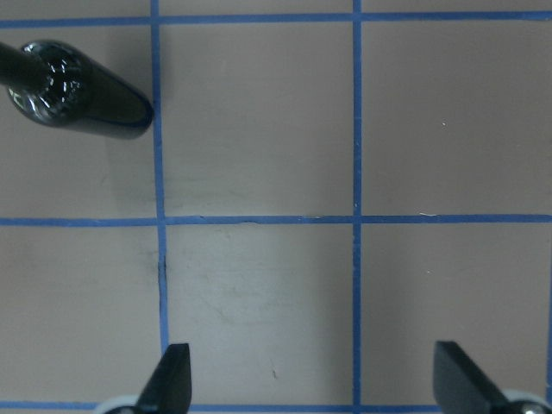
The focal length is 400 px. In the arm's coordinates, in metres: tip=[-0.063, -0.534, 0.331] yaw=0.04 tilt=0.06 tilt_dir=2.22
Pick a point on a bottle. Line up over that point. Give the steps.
Bottle: at (62, 90)
Where the gripper would land: (297, 239)
Offset right in the picture ~ -0.186 m
Offset up in the picture ~ 0.144 m
Picture right, in the arm's axes = (cos(yaw), sin(yaw)) = (cos(0.04), sin(0.04)) = (0.999, 0.040)
Picture up, in the arm's axes = (-sin(yaw), cos(yaw)) = (-0.040, 0.999)
Move = offset right * picture right + offset up * picture up = -0.186 * (0.999, 0.040) + 0.144 * (-0.040, 0.999) = (-0.192, 0.136) m
Target = tip + move = (-0.063, -0.534) + (-0.192, 0.136) = (-0.255, -0.398) m
Distance to move = sqrt((-0.192)**2 + 0.136**2) = 0.235 m
Lined up before moving (within 0.02 m)? 0.235 >= 0.02, so no
